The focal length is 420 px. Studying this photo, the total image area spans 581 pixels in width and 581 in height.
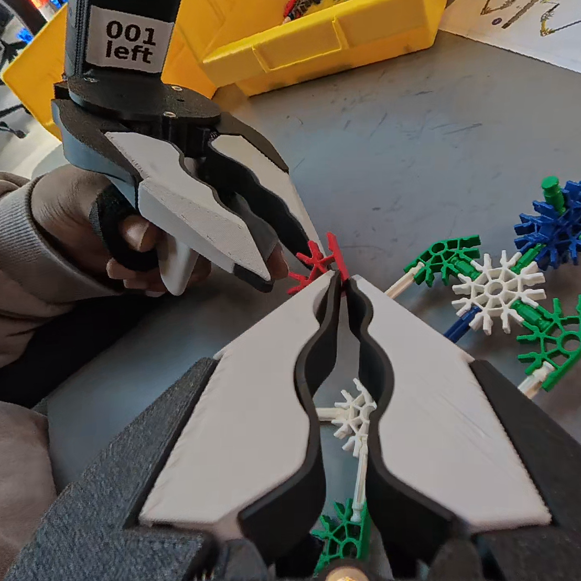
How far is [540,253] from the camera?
0.16 meters

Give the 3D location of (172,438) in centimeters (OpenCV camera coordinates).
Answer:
(-2.1, 2.8, 7.9)

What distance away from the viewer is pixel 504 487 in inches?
2.43

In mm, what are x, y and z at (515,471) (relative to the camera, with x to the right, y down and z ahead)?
(38, 31, 64)

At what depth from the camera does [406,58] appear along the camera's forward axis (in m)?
0.33

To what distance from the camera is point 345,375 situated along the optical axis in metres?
0.21

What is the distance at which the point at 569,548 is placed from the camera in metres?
0.05

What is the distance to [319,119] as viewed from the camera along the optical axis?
0.35m

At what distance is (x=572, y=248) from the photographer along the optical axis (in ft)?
0.51

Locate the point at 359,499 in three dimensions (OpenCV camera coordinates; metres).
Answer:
(0.029, 0.085, 0.160)

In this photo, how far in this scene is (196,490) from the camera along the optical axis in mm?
68

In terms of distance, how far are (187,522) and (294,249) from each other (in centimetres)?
13.6

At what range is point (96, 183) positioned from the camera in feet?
0.84
